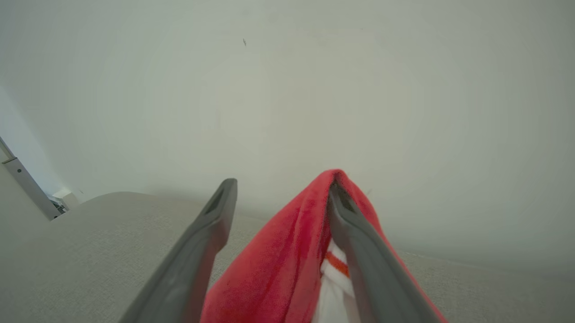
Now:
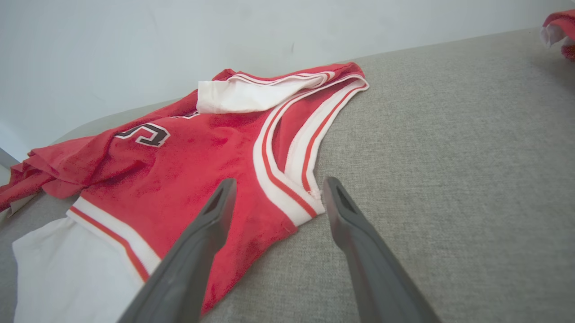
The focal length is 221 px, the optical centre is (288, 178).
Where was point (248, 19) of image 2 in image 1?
[339, 149]
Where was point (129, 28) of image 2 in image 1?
[204, 120]
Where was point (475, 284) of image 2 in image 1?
out of view
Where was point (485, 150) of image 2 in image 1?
out of view
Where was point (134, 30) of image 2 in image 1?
[209, 124]
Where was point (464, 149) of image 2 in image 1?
out of view
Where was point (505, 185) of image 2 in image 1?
out of view
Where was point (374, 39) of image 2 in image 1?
[499, 211]
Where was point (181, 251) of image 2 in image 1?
on the gripper
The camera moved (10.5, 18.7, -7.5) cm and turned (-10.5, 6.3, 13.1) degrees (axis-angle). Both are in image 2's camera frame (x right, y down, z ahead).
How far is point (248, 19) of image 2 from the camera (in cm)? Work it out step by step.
Same point in image 1: (339, 149)
Lens distortion: small
Without the rotation = (339, 149) rotated by (10.5, -6.3, -13.1) degrees = (303, 99)
Shift in y = 99 - 19 = 80 px
Pixels from centre = 99 - 178 = -79 px
Depth = (focal length · move down - pixels from centre · move ahead) / shift = (221 · 18.7 - (-79) · (-7.5)) / 80 = (4132.7 - 592.5) / 80 = 3540.2 / 80 = 44.3 cm
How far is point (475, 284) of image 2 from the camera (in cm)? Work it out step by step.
Same point in image 1: out of view, so can't triangulate
Depth ≈ 8.7 cm
